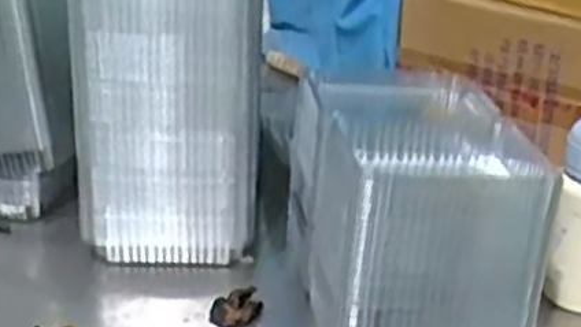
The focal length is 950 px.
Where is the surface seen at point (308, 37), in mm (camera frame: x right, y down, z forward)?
(31, -210, 1571)

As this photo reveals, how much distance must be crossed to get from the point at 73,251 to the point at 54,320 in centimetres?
12.8

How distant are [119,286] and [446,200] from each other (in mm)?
408

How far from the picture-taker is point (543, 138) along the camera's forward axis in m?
1.131

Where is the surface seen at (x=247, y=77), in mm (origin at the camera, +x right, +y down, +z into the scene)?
(-44, -89, 970)

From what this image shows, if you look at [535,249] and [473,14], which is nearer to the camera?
[535,249]

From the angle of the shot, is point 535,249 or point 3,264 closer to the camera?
point 535,249

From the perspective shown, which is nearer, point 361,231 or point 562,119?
point 361,231

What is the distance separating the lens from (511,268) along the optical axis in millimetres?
783

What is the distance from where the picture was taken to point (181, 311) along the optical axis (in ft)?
3.039

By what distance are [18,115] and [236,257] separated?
0.285 metres

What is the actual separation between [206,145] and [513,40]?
1.440 feet

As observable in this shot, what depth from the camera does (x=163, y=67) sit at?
2.982 feet

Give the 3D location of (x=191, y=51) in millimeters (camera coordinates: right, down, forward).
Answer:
(-95, -108, 909)

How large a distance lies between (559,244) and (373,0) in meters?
0.563

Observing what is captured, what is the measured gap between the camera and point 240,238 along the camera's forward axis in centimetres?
100.2

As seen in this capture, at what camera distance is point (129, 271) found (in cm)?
100.9

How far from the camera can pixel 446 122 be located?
91.2cm

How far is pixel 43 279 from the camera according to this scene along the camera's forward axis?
1.029 metres

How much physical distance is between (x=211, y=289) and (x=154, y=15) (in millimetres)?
298

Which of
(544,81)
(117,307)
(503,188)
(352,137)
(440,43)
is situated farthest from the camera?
(440,43)

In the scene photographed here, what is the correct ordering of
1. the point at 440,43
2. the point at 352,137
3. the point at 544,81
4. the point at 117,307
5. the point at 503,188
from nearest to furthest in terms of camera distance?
1. the point at 503,188
2. the point at 352,137
3. the point at 117,307
4. the point at 544,81
5. the point at 440,43

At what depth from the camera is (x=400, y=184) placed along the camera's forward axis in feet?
2.324
